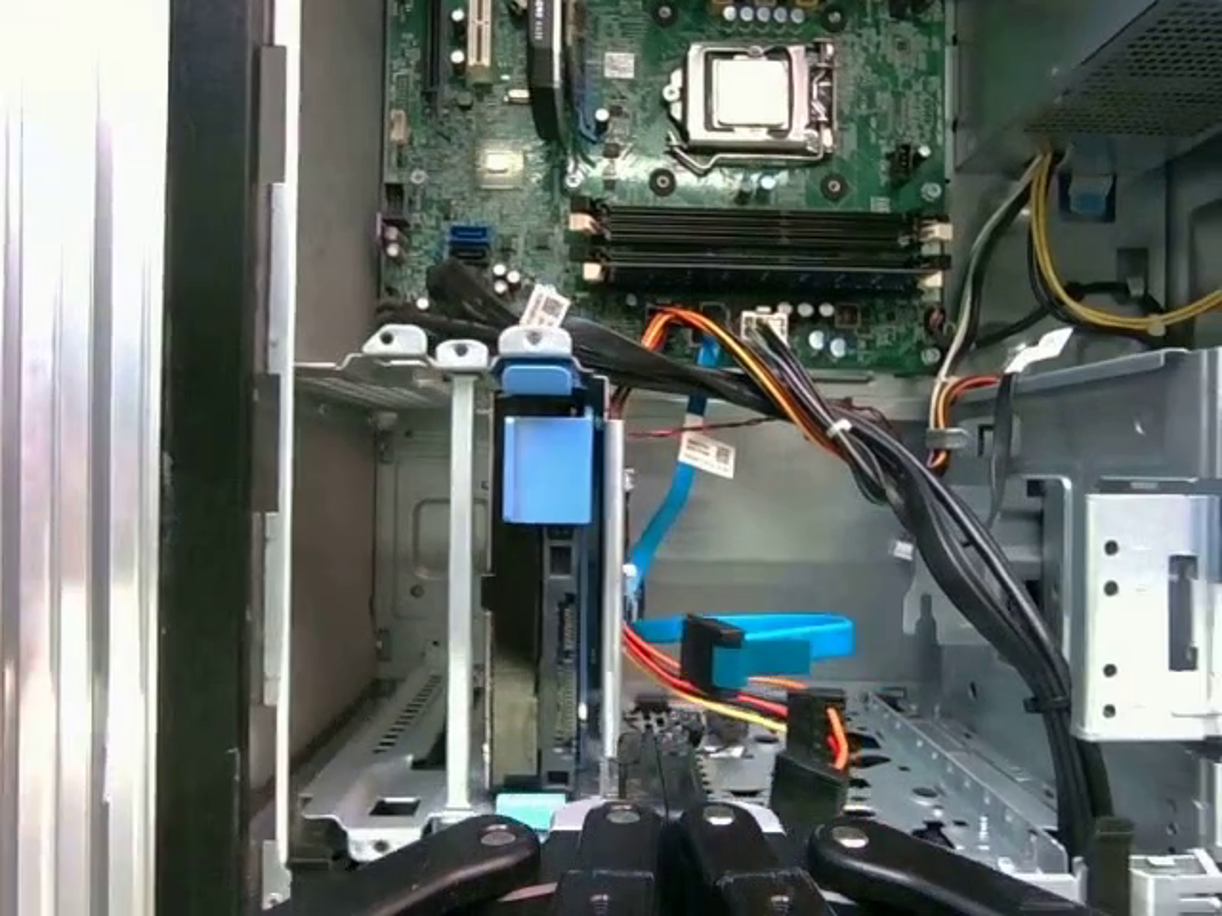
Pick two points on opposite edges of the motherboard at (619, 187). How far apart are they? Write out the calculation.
Physical size ≈ 24.1 cm
Edge pixels: (384, 187), (946, 187)
Size in the image = 946 - 384 = 562 px
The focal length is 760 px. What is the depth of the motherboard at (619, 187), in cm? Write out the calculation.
Depth = focal length × physical size / size in the image = 760 × 24.1 / 562 = 32.6 cm
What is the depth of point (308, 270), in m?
0.25
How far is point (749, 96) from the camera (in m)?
0.32
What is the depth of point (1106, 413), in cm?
22.5
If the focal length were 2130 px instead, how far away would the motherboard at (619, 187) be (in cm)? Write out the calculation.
Depth = focal length × physical size / size in the image = 2130 × 24.1 / 562 = 91.3 cm
